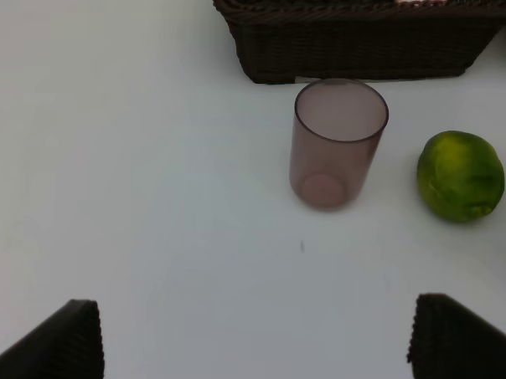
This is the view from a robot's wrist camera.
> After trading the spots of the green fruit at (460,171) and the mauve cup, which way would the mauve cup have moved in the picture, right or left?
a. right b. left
a.
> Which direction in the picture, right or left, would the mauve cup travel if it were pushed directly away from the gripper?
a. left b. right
b.
